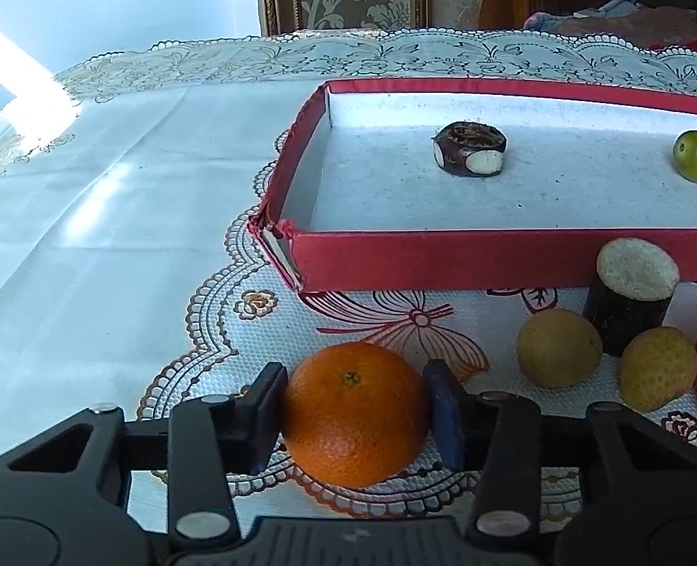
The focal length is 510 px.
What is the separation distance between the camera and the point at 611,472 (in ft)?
0.23

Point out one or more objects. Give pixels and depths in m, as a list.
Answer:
- desk [19, 235]: 0.258 m
- red tray [566, 252]: 0.185 m
- orange [355, 413]: 0.124 m

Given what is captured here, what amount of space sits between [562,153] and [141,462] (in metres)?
0.30

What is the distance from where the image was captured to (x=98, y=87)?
50.5cm

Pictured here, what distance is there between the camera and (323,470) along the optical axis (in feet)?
0.41

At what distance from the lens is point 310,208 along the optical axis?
0.841 feet

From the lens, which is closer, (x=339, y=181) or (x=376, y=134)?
(x=339, y=181)

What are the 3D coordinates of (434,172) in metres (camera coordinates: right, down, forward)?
(0.050, -0.064, 0.289)

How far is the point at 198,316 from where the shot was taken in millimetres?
204

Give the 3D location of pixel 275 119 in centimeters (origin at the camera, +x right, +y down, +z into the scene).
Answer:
(-5.6, -12.2, 36.9)

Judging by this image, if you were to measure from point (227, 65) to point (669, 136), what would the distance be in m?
0.44

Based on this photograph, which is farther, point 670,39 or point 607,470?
point 670,39

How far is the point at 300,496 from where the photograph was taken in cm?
14.1

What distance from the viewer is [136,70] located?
0.55 meters

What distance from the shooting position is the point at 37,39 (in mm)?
640

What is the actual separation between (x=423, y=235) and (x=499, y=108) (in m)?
0.20

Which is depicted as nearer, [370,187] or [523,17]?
[370,187]

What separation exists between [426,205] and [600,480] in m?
0.20
